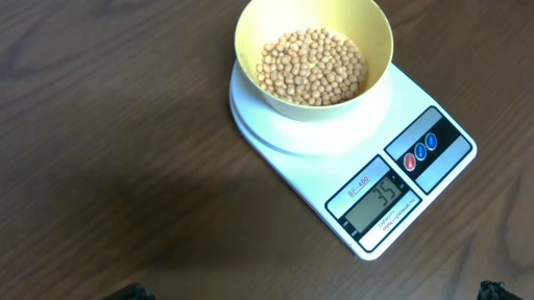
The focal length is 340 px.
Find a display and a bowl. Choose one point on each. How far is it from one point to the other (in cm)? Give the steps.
Display: pixel (385, 193), depth ≈ 28.7 cm
Bowl: pixel (271, 17), depth ≈ 27.5 cm
Difference in the image plane ≈ 17.2 cm
Depth difference = 28.7 - 27.5 = 1.2 cm
Distance = √(difference in the image plane² + depth difference²) = √(17.2² + 1.2²) = 17.2 cm
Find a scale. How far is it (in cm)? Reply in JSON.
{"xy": [369, 163], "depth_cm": 29.1}
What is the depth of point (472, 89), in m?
0.34
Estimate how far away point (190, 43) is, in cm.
34.6
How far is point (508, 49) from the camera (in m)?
0.36
